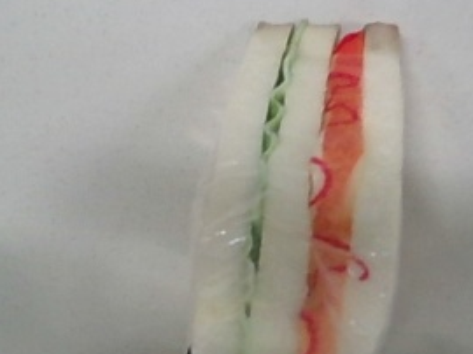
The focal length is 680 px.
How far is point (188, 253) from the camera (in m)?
0.235
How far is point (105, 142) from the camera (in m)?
0.227
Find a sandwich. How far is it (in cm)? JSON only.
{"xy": [295, 272], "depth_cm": 15.8}
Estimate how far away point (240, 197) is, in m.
0.167
